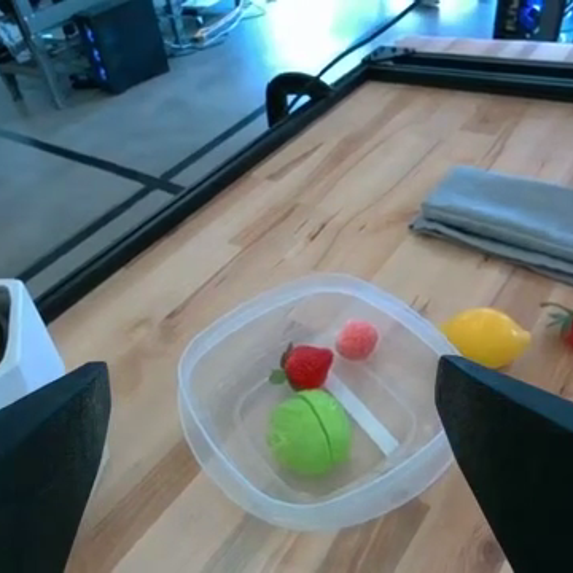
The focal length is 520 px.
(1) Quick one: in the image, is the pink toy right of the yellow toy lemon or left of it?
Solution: left
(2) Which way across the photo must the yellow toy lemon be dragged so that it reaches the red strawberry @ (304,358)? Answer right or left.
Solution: left
